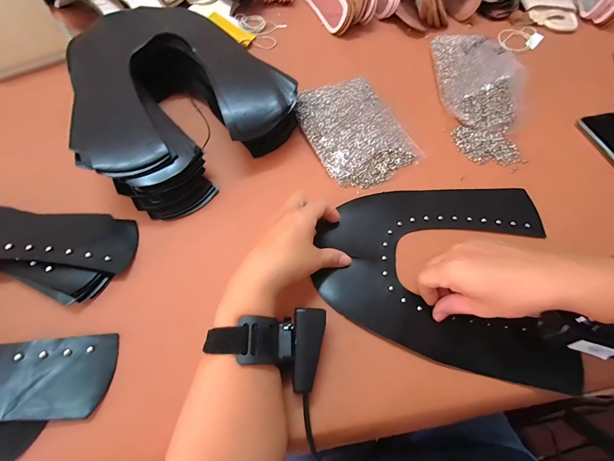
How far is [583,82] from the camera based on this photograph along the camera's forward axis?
0.541 m

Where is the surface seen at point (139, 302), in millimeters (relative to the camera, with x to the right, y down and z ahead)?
(-170, 74, 297)

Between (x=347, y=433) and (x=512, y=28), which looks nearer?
(x=347, y=433)

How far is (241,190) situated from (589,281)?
0.355 metres

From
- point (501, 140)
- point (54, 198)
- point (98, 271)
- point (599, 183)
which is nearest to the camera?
point (98, 271)

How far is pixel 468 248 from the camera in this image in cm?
26.8

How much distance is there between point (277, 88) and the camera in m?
0.370

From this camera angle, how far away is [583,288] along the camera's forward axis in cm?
22.3

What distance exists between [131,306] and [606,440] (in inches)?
34.46

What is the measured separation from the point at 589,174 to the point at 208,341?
67.6 cm

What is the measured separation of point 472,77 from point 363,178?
281 millimetres

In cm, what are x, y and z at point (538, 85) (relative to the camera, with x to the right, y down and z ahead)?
(43.2, -27.0, 54.5)

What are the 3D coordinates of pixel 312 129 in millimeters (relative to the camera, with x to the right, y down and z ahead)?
(8, -141, 407)

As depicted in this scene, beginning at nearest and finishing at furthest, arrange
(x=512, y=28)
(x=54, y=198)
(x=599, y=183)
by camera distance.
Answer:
(x=54, y=198)
(x=599, y=183)
(x=512, y=28)

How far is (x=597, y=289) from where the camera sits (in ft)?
0.723

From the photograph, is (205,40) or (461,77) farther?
(461,77)

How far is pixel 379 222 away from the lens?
362mm

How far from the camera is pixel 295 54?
0.510 metres

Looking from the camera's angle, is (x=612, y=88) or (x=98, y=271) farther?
(x=612, y=88)

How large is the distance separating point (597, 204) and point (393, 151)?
42.1 centimetres

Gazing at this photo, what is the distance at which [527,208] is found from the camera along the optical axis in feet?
1.256

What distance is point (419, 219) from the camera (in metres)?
0.367

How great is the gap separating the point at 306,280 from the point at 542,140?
54.5cm
